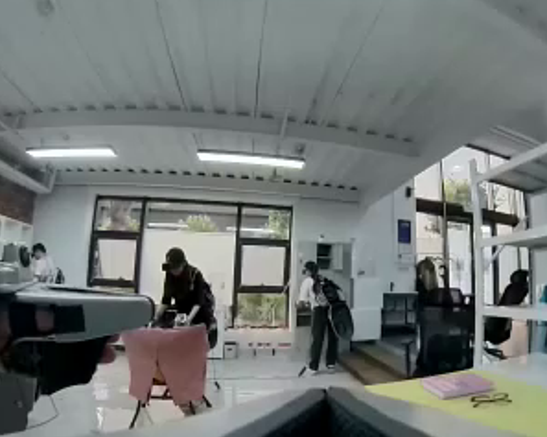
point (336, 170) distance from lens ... 4.13 m.
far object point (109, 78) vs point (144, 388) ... Point (109, 78).
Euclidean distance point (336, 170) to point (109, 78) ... 3.07 m.
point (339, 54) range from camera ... 1.96 m.
